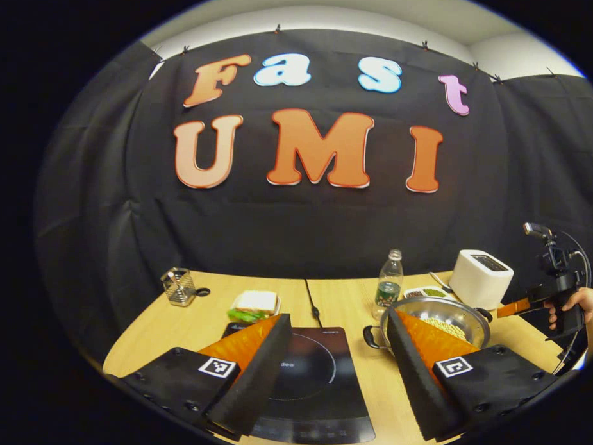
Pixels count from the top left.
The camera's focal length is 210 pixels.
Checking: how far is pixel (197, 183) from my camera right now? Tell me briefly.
Pixel (197, 183) sits about 67.9 cm away.

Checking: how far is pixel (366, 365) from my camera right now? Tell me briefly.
Pixel (366, 365) sits about 29.8 cm away.

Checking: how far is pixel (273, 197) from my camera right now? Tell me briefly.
Pixel (273, 197) sits about 67.0 cm away.

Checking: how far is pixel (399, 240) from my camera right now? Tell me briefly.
Pixel (399, 240) sits about 68.6 cm away.

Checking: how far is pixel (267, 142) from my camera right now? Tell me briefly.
Pixel (267, 142) sits about 60.9 cm away.

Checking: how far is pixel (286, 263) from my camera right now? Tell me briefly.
Pixel (286, 263) sits about 75.5 cm away.

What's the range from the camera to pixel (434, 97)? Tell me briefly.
48.4 cm or so.

